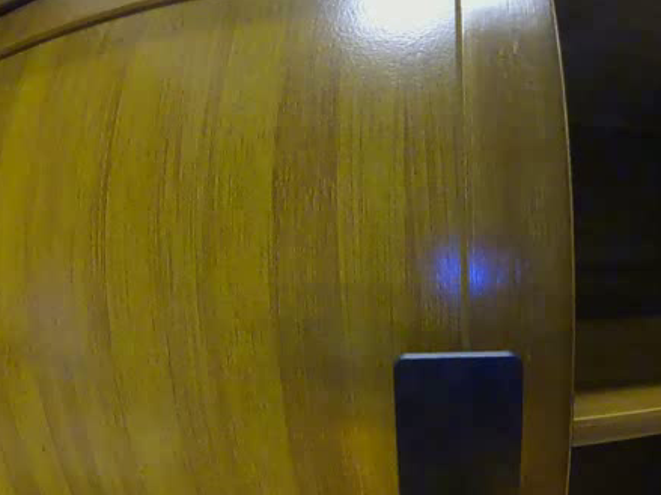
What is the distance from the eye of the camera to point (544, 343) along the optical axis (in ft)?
0.399

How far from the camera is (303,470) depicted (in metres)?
0.135

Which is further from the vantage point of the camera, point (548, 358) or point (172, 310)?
point (172, 310)

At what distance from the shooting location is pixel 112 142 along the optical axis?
0.151 meters

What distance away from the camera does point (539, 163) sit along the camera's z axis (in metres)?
0.127

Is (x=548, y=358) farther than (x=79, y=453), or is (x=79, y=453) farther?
(x=79, y=453)

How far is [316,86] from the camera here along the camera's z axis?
0.453 feet

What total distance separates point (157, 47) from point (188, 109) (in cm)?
3.5

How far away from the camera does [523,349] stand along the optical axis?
122mm

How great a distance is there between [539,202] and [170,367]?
0.124 m

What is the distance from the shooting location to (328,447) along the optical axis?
0.438 feet

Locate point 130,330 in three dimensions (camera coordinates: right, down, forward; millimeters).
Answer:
(-66, 27, 146)

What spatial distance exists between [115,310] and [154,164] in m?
0.053

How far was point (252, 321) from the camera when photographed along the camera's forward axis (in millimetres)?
139

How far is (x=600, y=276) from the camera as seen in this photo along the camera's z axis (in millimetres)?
408

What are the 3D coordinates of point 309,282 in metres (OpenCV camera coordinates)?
(-0.006, 0.011, 0.136)

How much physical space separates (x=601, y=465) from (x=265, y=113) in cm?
53.2

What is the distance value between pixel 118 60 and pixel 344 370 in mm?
145

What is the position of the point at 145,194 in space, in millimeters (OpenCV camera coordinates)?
(-60, -21, 147)

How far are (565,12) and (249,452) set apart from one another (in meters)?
0.248
